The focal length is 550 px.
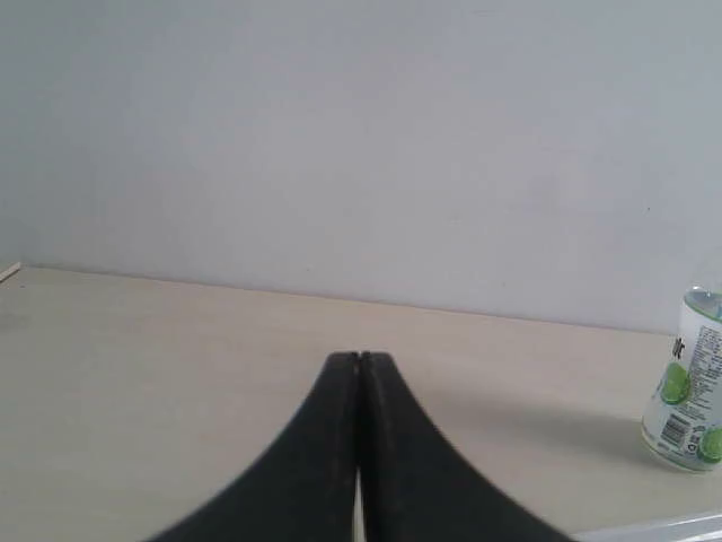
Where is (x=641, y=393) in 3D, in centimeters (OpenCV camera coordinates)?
(29.6, 15.4, 58.7)

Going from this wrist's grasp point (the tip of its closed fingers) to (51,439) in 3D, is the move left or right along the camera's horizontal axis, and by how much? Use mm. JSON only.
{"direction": "left", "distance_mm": 234}

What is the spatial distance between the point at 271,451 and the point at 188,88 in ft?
2.00

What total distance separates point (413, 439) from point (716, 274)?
2.557 ft

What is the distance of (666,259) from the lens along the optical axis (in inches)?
27.91

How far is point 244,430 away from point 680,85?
1.952 feet

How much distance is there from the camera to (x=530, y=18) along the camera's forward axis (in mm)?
605

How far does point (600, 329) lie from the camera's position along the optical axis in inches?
28.55

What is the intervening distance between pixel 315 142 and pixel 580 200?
1.079ft

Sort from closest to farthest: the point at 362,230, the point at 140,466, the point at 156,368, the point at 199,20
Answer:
the point at 140,466 → the point at 156,368 → the point at 199,20 → the point at 362,230

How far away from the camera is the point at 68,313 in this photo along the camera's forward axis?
0.60 meters

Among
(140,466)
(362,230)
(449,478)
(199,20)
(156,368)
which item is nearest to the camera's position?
(449,478)

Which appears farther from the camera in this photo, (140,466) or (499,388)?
(499,388)

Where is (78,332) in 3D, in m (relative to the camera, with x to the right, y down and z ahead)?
(-0.284, 0.087, 0.569)

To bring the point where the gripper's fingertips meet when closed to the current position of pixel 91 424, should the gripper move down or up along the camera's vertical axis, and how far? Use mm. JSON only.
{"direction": "down", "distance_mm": 109}

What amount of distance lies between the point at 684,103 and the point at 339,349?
0.48 meters

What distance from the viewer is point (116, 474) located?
400 millimetres

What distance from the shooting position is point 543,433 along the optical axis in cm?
50.2

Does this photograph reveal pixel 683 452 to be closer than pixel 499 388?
Yes

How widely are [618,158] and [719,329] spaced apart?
0.28m

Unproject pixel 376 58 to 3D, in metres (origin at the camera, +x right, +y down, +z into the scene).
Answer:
(0.020, -0.208, 0.617)

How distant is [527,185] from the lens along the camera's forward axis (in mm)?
672

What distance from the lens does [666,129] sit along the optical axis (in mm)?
653

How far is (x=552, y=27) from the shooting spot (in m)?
0.61

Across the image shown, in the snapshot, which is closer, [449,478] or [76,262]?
[449,478]

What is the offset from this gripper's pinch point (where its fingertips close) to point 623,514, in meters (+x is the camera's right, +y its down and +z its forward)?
(0.197, 0.169, 0.301)

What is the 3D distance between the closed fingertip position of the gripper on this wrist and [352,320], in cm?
54.8
